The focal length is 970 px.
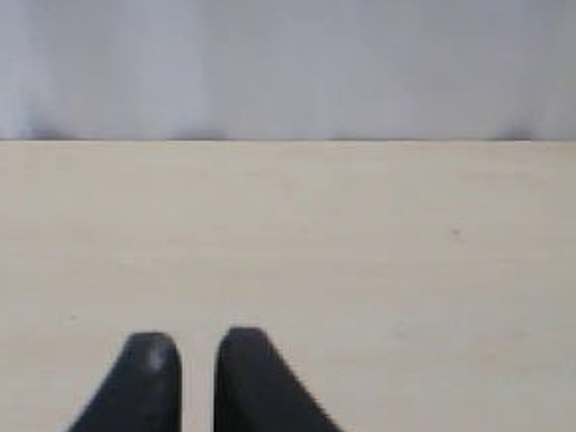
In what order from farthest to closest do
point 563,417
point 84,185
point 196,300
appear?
point 84,185 > point 196,300 > point 563,417

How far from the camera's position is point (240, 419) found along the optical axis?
0.308ft

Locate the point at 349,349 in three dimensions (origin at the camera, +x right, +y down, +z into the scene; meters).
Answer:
(0.030, 0.068, 0.506)

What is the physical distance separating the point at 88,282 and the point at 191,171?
15.9cm

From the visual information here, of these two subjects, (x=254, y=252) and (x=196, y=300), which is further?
(x=254, y=252)

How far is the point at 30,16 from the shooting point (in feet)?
2.163

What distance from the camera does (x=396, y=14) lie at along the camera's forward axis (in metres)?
0.694

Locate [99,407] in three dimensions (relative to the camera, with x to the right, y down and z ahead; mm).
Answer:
(-18, 19, 94)

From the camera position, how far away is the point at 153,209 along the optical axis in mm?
626

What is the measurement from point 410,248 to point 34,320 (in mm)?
230

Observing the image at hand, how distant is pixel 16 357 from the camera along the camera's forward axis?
478 mm

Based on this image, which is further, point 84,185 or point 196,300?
point 84,185

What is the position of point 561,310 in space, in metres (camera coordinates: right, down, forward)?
(0.145, 0.050, 0.555)

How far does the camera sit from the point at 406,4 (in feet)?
2.265

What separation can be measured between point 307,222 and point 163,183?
10.6 cm

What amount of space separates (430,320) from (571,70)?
283mm

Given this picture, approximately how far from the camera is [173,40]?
0.682m

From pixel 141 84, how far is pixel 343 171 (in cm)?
15.7

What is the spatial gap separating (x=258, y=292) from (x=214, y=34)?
0.220m

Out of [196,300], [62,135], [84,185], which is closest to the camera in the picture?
[196,300]

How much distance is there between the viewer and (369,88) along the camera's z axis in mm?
721

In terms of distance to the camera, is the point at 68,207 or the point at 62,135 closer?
the point at 68,207

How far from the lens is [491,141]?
75.5 centimetres
